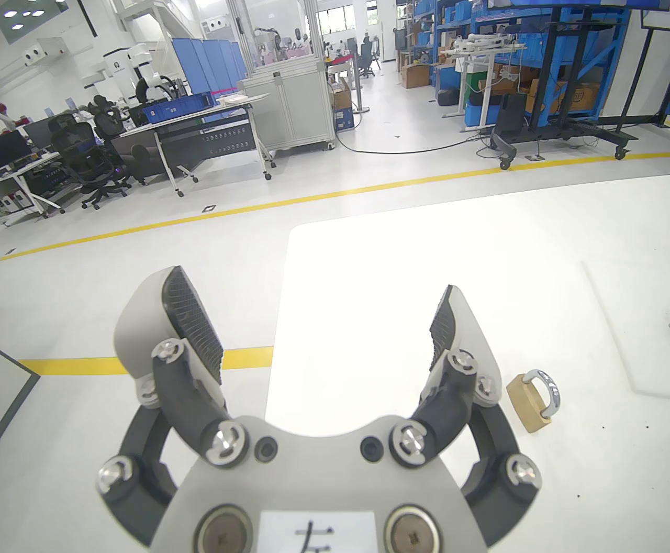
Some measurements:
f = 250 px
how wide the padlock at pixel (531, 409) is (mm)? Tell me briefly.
From the image, the width of the padlock at pixel (531, 409) is estimated at 42 mm.
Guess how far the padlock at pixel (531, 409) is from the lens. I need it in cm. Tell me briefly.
Measured from the camera, the padlock at pixel (531, 409) is 21.4 cm away.
